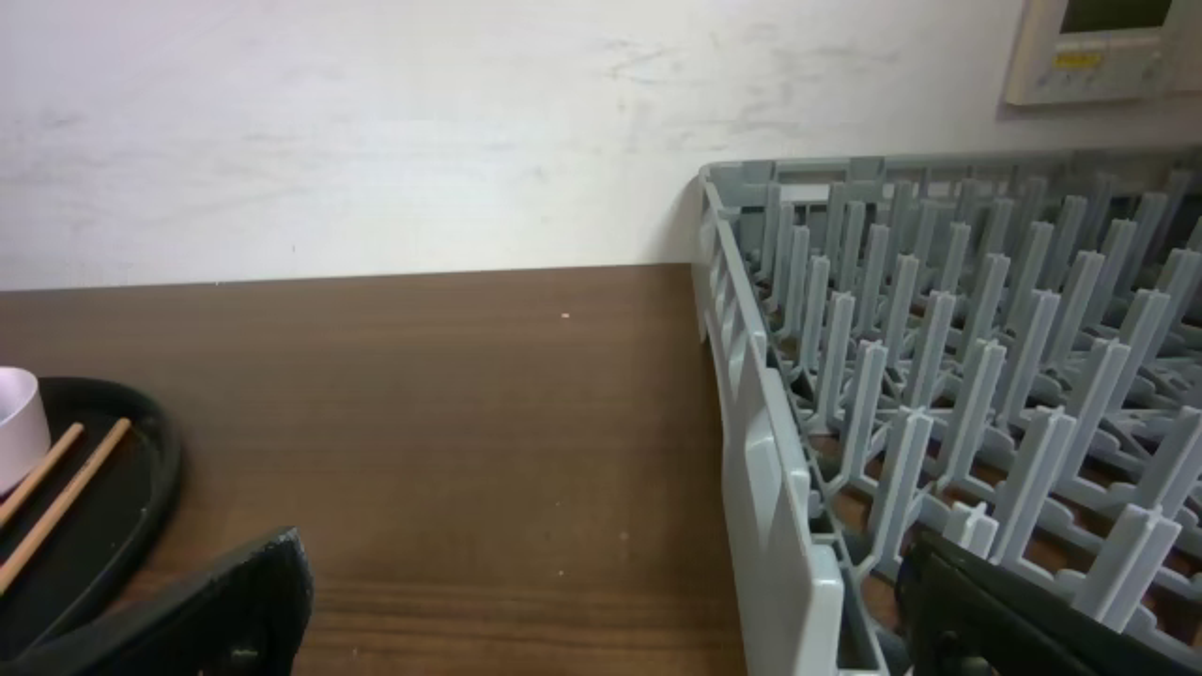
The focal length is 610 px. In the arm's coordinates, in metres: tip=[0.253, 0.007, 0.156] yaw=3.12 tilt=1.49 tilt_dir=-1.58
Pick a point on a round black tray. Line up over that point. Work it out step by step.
Round black tray: at (81, 566)
Where the gripper would land: below the image
Offset right in the image ≈ -0.277 m
Offset up in the image ≈ 0.144 m
Image right, in the arm's axes = (cos(yaw), sin(yaw)) = (cos(3.12), sin(3.12)) = (-1.000, 0.022)
Image up, in the arm's axes = (-sin(yaw), cos(yaw)) = (-0.022, -1.000)
Move = offset right × image right + offset up × image up = -0.277 × (-1.000, 0.022) + 0.144 × (-0.022, -1.000) = (0.274, -0.150) m
New position = tip + move = (0.253, 0.007) + (0.274, -0.150) = (0.527, -0.143) m
Distance to move = √(0.274² + (-0.150)²) = 0.312 m
Lined up already (within 0.02 m)? 0.312 ≥ 0.02, so no
